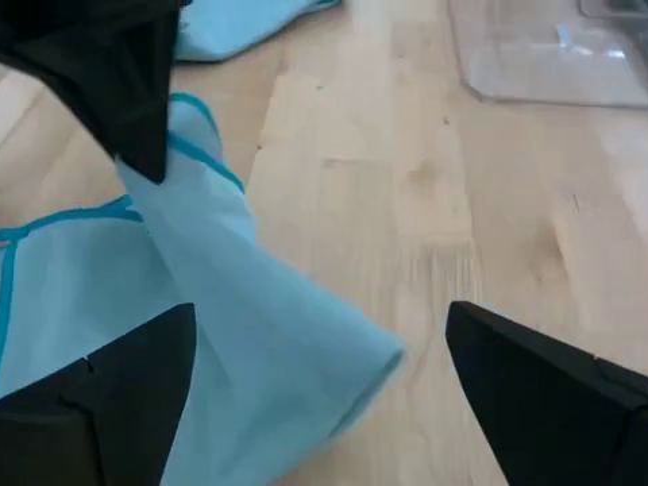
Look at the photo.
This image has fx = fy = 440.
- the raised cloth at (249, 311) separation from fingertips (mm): 72
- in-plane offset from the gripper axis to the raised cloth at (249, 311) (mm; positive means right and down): [-22, 31]
